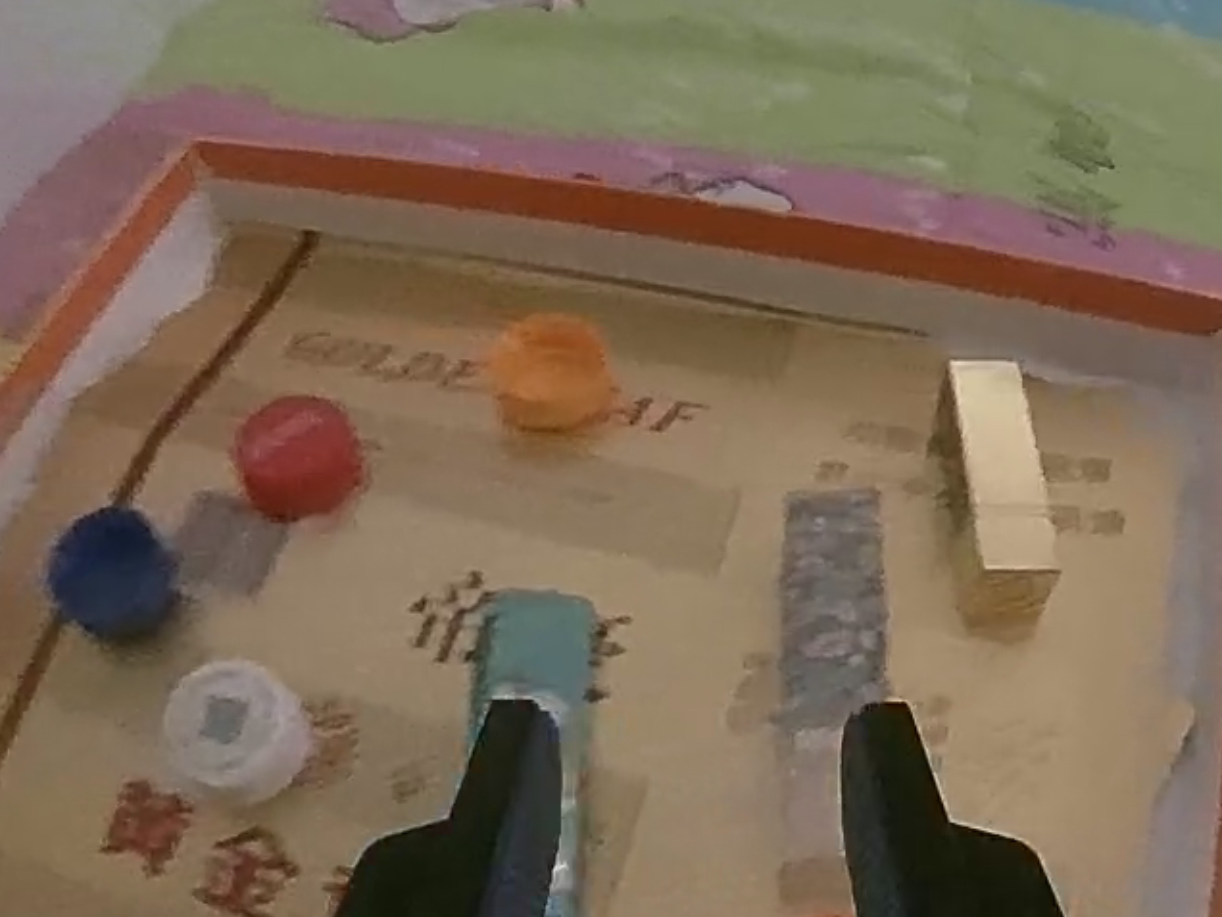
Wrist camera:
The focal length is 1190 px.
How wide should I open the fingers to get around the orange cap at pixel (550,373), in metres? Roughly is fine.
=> 0.03
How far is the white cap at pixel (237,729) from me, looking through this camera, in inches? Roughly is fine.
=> 9
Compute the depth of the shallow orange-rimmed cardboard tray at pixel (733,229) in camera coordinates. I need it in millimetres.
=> 298
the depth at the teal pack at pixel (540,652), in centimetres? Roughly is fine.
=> 24
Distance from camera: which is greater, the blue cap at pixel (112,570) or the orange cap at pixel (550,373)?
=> orange cap
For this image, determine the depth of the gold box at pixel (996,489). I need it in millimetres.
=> 252
